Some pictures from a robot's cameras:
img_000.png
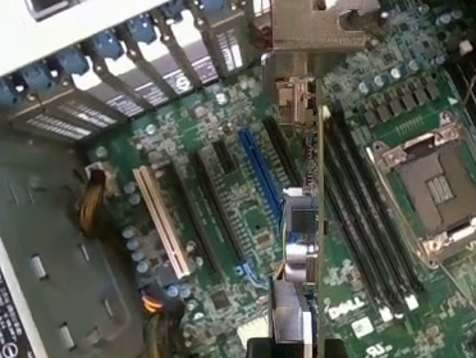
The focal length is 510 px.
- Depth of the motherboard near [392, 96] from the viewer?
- about 37.4 centimetres
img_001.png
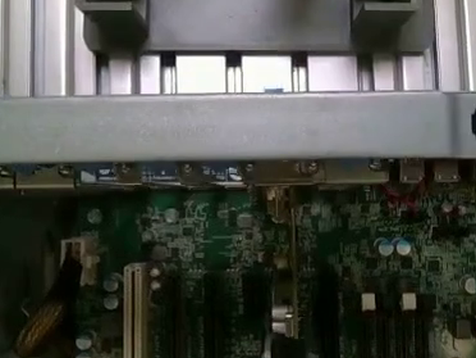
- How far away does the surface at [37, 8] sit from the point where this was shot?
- about 30.8 centimetres
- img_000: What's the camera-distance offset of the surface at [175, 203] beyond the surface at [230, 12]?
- about 10.8 centimetres
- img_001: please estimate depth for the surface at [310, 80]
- about 29.7 centimetres
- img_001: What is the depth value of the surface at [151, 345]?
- about 27.2 centimetres
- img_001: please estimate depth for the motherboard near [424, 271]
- about 26.8 centimetres
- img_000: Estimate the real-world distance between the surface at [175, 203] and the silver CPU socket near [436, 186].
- about 19.5 centimetres
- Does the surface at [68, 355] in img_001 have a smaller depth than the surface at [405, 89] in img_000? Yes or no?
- yes
